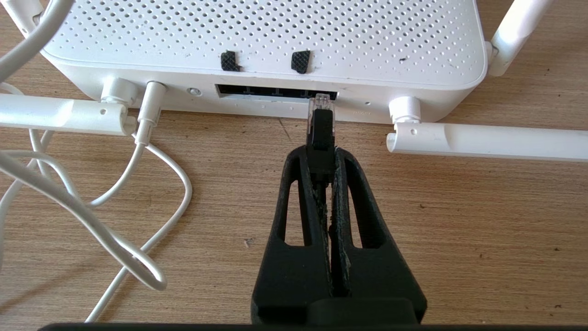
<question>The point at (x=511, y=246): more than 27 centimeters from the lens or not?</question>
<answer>no</answer>
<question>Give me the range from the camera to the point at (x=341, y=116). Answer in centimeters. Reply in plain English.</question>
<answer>It's about 15.5 centimeters away.</answer>
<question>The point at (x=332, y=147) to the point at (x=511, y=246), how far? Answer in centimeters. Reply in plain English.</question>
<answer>roughly 10.2 centimeters</answer>
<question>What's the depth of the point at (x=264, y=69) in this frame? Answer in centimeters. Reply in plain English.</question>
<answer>It's about 12.8 centimeters away.</answer>
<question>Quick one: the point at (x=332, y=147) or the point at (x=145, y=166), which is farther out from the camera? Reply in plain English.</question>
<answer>Probably the point at (x=145, y=166).</answer>
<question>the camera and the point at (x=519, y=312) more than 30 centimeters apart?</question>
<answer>no</answer>
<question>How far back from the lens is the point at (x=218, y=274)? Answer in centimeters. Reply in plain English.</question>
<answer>Estimated at 13.2 centimeters.</answer>
